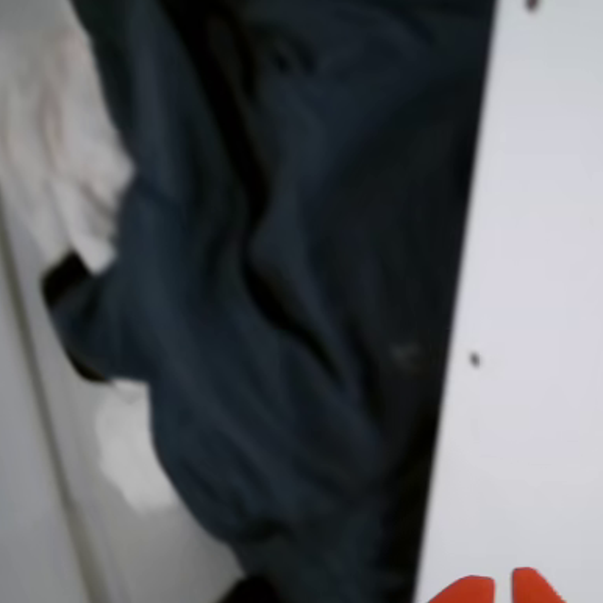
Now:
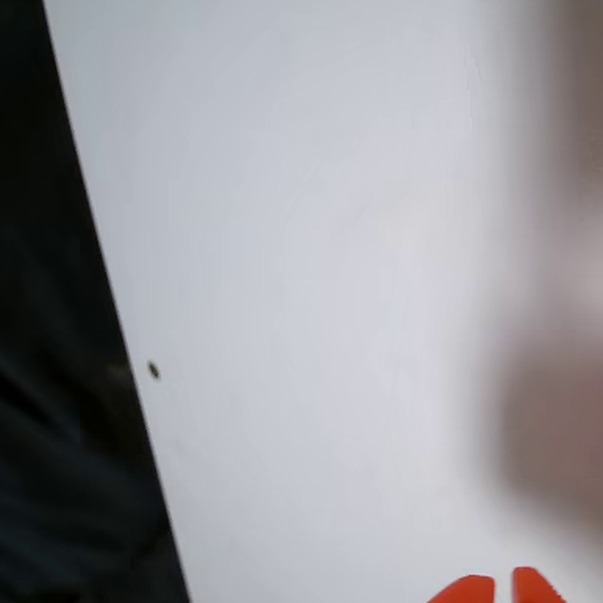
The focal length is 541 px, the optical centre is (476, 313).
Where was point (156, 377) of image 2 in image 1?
[476, 365]
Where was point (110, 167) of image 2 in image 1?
[502, 201]
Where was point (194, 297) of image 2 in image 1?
[546, 311]
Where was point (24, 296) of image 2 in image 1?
[354, 278]
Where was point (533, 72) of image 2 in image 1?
out of view
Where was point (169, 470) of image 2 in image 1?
[454, 442]
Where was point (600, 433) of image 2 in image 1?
out of view
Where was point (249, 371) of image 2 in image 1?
[580, 379]
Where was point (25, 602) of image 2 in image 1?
[248, 522]
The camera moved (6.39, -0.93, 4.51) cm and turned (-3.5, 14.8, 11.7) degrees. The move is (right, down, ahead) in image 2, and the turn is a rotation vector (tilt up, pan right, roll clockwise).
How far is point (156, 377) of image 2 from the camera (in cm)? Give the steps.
Same point in image 1: (476, 365)
Lens distortion: small
With the camera's turn undone = (476, 365) rotated by (3.5, -14.8, -11.7) degrees = (342, 346)
Parallax in x = 342 - 156 = 186 px
Pixels from centre = 342 - 476 = -134 px
Depth = (focal length * move right - pixels from centre * move ahead) / parallax = (541 * 6.39 - (-134) * 4.51) / 186 = (3456.99 - (-604.34)) / 186 = 4061.33 / 186 = 21.8 cm
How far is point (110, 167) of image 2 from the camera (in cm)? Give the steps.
Same point in image 1: (502, 201)
Lens distortion: small
With the camera's turn undone = (502, 201) rotated by (3.5, -14.8, -11.7) degrees = (333, 174)
Parallax in x = 333 - 110 = 223 px
Pixels from centre = 333 - 476 = -143 px
Depth = (focal length * move right - pixels from centre * move ahead) / parallax = (541 * 6.39 - (-143) * 4.51) / 223 = (3456.99 - (-644.93)) / 223 = 4101.92 / 223 = 18.4 cm
